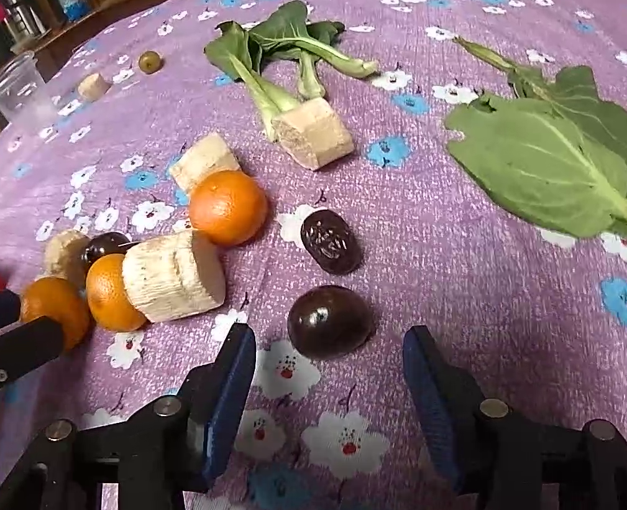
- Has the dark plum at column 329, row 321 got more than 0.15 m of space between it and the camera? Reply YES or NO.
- NO
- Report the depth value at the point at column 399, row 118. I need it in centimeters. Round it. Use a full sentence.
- The range from the camera to the point at column 399, row 118 is 19 cm.
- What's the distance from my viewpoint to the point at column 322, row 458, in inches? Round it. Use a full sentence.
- Measured from the camera, the point at column 322, row 458 is 4 in away.
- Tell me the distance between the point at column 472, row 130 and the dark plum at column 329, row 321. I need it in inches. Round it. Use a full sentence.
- Between the point at column 472, row 130 and the dark plum at column 329, row 321, the distance is 5 in.
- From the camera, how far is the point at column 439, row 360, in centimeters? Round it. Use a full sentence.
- Seen from the camera, the point at column 439, row 360 lies at a depth of 9 cm.
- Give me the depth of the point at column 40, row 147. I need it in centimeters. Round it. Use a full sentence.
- Looking through the camera, the point at column 40, row 147 is about 31 cm away.
